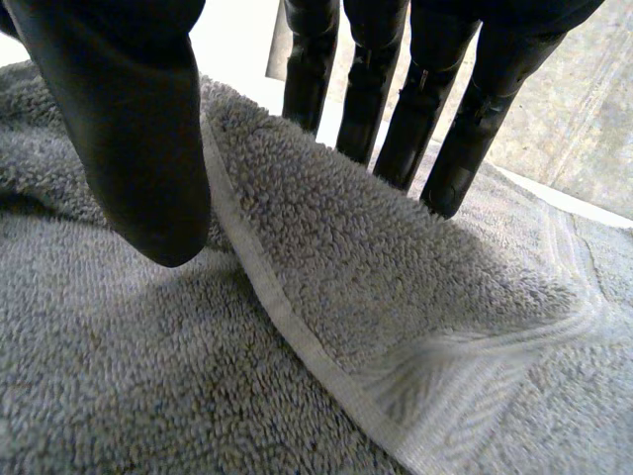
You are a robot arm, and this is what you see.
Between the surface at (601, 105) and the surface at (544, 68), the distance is nine centimetres.
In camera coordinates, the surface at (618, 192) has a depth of fifty centimetres.
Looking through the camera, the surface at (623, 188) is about forty-nine centimetres away.
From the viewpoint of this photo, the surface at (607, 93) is forty-eight centimetres away.
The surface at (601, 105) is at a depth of forty-nine centimetres.
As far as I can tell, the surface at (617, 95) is forty-eight centimetres from the camera.
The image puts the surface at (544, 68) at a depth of fifty-two centimetres.
